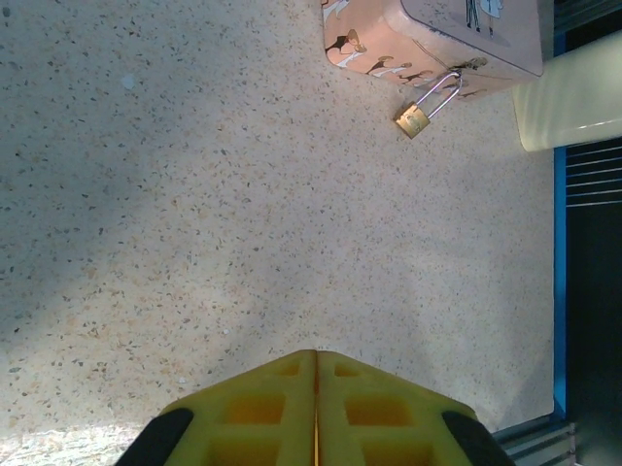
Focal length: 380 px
From the lens, the brass padlock at (413, 119) is about 376 millimeters away.
Looking at the pink tin at (437, 39) and the point at (134, 403), the camera sits closer to the point at (134, 403).
The picture puts the beige holder at (573, 97) at a depth of 491 millimeters.
Between the point at (558, 272) and the point at (536, 213), the distance is 130 millimeters.
Measured from the camera, the point at (558, 272) is 633 millimeters away.
Of the point at (416, 139) and the point at (536, 213), the more remote from the camera is the point at (536, 213).
The vector from the brass padlock at (413, 119) to the beige holder at (573, 97) has a length of 277 millimeters.
